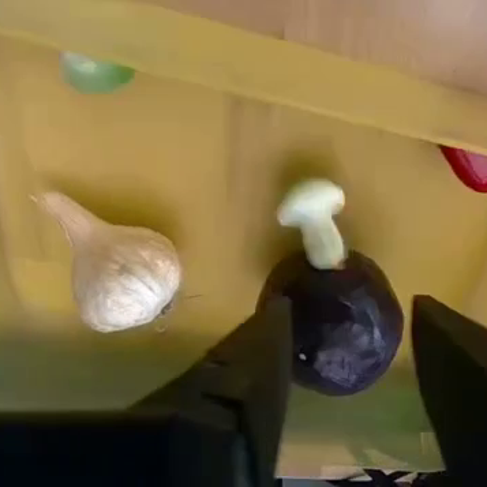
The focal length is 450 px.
Q1. If the camera image is displayed rotated a half-turn, which side, left or right, would the white garlic at pixel (117, 273) be on relative to the dark round vegetable at pixel (330, 321)?
A1. right

Q2. Is there more horizontal room between the white garlic at pixel (117, 273) and the left edge of the photo than between it and the right edge?
A2. no

